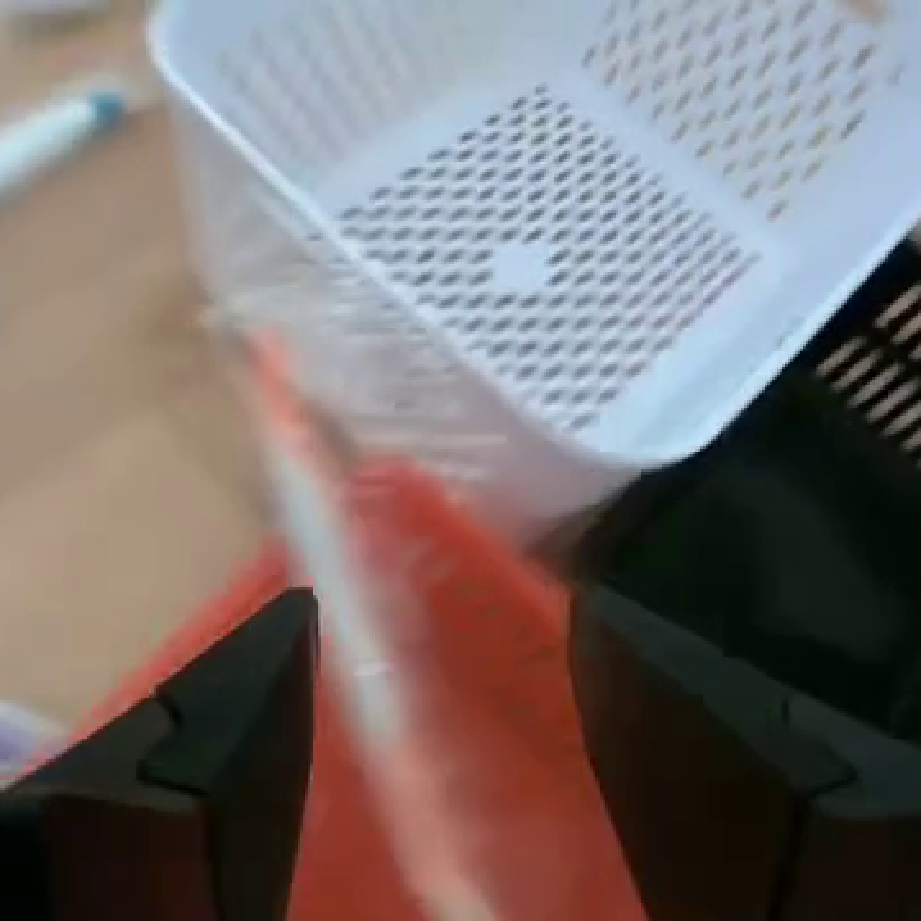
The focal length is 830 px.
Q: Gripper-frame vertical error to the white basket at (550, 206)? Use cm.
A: Up by 4.3 centimeters.
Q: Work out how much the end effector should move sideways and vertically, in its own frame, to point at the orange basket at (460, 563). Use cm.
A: Right by 1.1 centimeters, then down by 2.3 centimeters.
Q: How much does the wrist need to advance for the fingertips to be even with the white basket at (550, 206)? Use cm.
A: 19.8 centimeters.
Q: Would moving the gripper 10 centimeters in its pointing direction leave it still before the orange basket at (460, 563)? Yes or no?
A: No.
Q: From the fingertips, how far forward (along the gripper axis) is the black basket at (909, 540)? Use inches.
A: 5.1 inches.
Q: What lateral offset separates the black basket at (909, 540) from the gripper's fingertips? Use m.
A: Right by 0.154 meters.
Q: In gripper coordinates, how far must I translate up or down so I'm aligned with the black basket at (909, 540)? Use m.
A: Down by 0.049 meters.
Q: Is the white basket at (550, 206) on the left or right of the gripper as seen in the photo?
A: Right.
